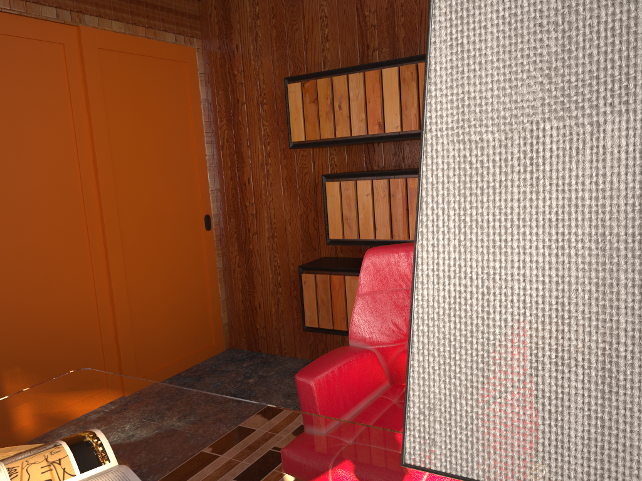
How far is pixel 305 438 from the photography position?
1.30 m

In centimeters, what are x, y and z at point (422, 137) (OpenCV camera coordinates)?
(5, -6, 30)

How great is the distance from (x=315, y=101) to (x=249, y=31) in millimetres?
881

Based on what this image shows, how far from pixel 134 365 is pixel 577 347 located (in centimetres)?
329

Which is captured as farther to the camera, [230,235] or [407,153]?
[230,235]

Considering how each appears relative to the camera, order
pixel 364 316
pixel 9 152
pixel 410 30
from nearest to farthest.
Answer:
pixel 364 316 < pixel 9 152 < pixel 410 30

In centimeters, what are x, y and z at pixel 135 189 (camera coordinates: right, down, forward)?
(-108, -30, 326)

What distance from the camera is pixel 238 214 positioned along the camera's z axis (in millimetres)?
3754

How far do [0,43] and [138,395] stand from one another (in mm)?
1951

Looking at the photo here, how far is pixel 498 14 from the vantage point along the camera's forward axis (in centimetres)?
28

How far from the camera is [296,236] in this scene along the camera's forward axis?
3539 millimetres

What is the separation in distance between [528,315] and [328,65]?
3140 millimetres

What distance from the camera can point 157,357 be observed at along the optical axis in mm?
3418

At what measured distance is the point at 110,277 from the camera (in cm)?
311

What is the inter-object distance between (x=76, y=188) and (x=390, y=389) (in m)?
2.02

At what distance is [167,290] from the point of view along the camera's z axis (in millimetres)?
3482

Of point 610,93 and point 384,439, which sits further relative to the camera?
point 384,439

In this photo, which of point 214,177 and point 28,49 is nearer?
point 28,49

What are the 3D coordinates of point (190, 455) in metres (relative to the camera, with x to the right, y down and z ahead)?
(-0.30, 0.49, 1.26)

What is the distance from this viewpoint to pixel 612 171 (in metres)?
0.26

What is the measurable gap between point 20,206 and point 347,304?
1718 millimetres

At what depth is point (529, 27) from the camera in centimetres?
27

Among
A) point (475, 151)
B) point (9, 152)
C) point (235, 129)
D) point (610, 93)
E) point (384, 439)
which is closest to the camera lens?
point (610, 93)
